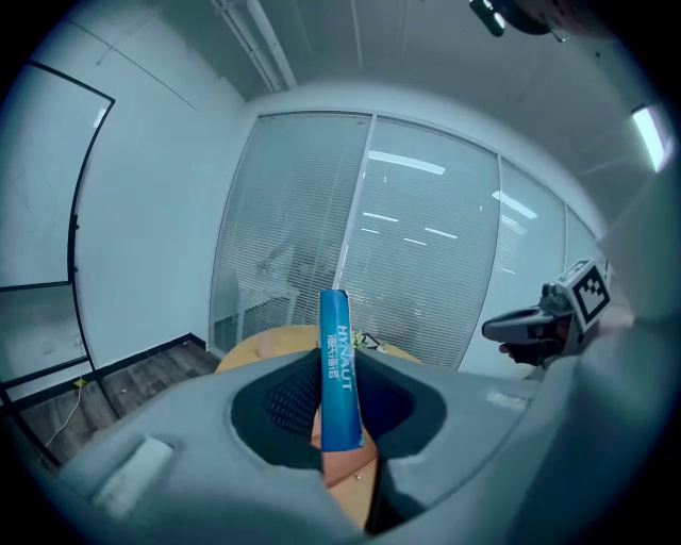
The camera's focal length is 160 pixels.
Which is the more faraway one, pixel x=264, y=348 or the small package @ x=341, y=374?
Pixel x=264, y=348.
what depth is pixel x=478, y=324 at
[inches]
Approximately 37.9in.
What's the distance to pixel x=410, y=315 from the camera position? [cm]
Approximately 105.3cm.
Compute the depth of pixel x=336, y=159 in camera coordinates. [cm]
Approximately 105.7cm.
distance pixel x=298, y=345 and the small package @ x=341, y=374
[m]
Approximately 0.749m.
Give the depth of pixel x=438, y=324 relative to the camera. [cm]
Approximately 102.2cm.
